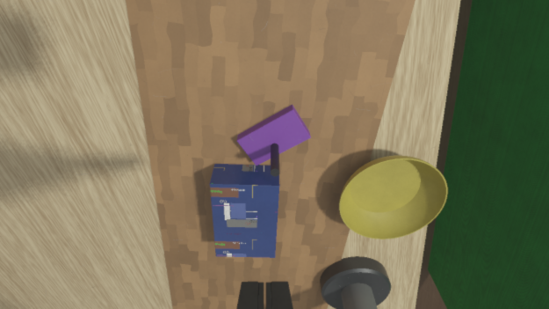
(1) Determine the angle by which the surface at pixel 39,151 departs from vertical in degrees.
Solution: approximately 90 degrees
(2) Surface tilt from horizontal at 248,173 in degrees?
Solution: approximately 90 degrees
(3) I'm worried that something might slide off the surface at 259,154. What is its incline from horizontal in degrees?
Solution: approximately 0 degrees
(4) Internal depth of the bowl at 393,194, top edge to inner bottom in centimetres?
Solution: approximately 2.4 cm
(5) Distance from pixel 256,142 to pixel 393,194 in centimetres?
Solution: approximately 16.0 cm
